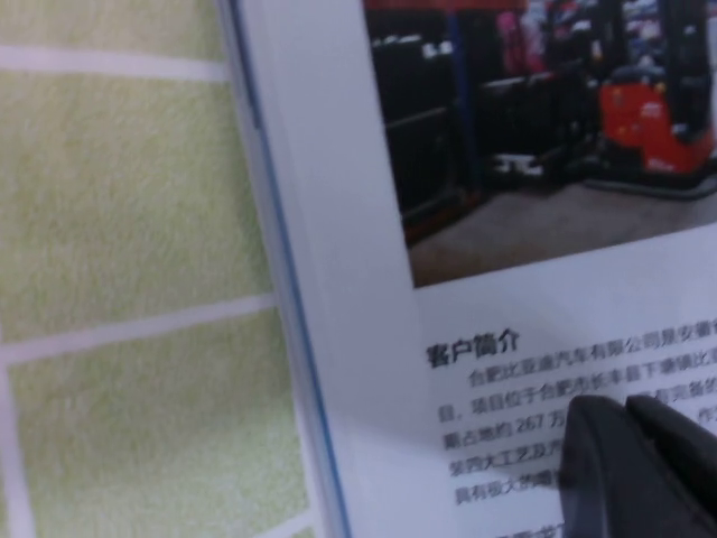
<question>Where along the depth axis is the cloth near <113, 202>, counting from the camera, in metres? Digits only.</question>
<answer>0.112</answer>
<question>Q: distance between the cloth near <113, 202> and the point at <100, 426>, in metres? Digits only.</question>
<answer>0.037</answer>
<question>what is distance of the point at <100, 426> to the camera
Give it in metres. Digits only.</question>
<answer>0.108</answer>
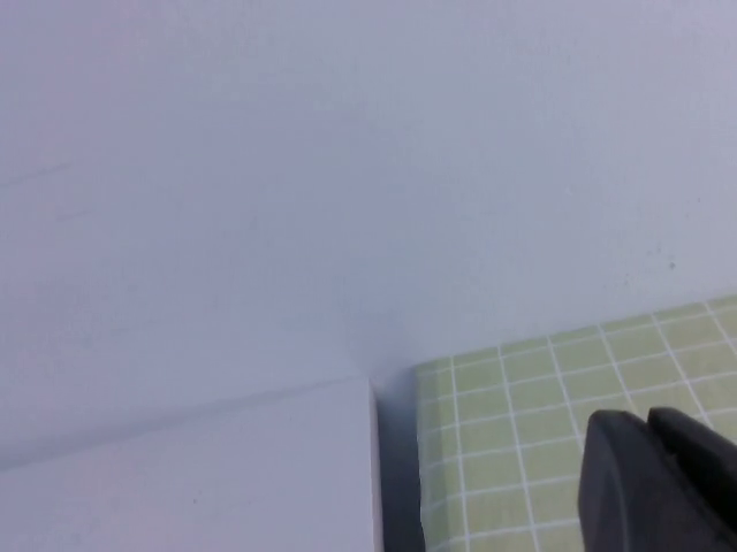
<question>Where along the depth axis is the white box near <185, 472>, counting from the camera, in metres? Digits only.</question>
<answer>0.680</answer>
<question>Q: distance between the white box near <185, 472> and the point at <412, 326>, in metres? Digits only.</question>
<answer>0.265</answer>
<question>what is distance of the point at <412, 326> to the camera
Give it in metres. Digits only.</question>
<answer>0.681</answer>
